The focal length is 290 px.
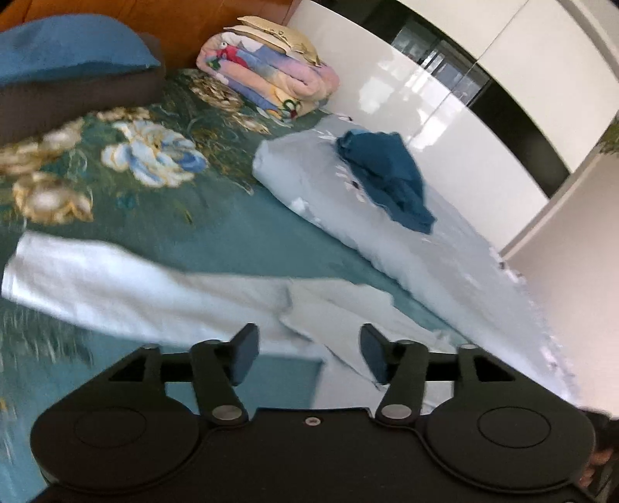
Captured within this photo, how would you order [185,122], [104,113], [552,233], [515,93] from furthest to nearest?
1. [552,233]
2. [515,93]
3. [185,122]
4. [104,113]

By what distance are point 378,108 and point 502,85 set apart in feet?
2.661

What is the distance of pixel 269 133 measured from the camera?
2.361ft

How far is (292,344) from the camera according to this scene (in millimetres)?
306

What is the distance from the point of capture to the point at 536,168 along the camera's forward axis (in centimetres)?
140.3

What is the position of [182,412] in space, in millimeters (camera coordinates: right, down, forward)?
(-30, 36, 55)

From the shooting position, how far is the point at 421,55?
4.165ft

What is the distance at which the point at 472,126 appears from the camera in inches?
55.57

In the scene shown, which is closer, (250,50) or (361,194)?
(361,194)

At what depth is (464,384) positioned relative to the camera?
0.067 metres

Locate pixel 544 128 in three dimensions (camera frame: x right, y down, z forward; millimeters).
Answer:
(1462, -825, 1249)

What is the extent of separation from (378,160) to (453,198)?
51.06 inches

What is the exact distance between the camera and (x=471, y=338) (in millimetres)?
560

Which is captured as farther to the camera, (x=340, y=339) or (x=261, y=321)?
(x=340, y=339)

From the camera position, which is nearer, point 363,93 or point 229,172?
point 229,172

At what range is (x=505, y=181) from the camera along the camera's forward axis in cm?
151.5

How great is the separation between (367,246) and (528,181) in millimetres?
1690

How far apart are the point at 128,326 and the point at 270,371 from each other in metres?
0.146

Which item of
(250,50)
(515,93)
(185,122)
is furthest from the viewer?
(515,93)

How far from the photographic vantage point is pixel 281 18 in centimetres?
101.1

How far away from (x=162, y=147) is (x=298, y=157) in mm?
254

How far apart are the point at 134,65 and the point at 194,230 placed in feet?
1.150

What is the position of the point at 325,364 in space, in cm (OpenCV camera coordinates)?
(1.3, 12.0, 31.2)
